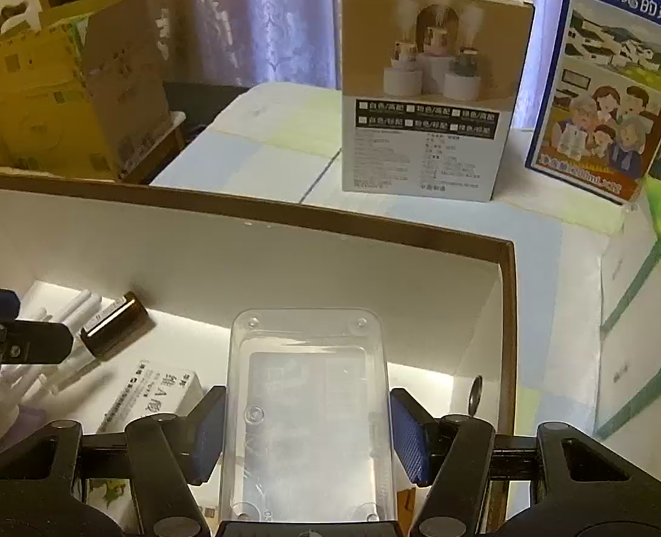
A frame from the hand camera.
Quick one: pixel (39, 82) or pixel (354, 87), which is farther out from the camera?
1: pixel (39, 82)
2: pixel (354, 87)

1

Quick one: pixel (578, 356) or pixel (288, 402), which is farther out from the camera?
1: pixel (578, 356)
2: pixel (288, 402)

1

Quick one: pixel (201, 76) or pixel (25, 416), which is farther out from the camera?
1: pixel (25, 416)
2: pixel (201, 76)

2

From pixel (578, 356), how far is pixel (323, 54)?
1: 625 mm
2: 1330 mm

2

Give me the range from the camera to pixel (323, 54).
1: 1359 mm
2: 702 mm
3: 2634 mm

1

